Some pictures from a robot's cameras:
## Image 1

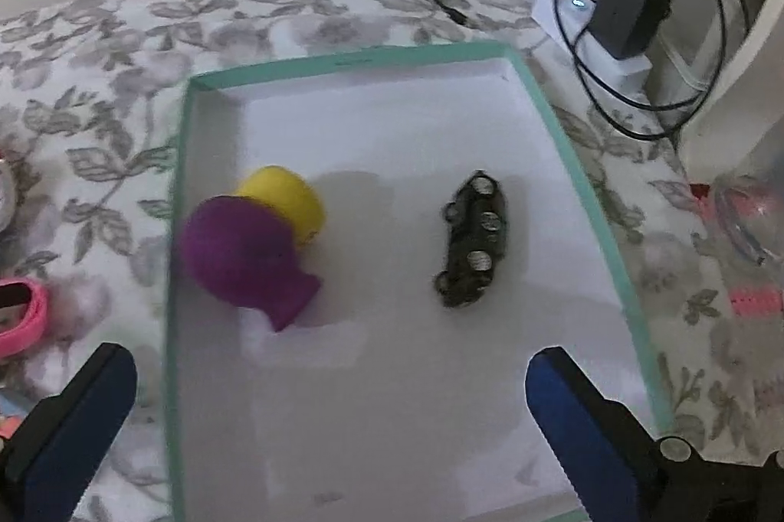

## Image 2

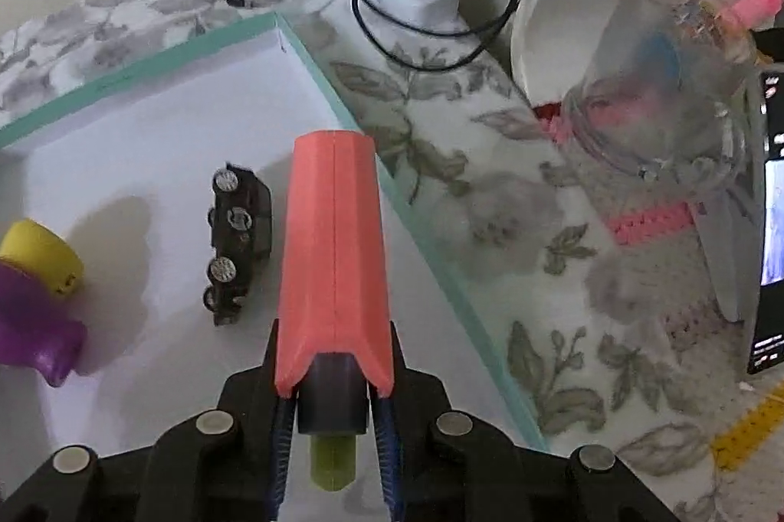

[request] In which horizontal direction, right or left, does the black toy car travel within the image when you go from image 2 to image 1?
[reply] Right.
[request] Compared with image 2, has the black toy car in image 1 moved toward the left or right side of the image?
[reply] Right.
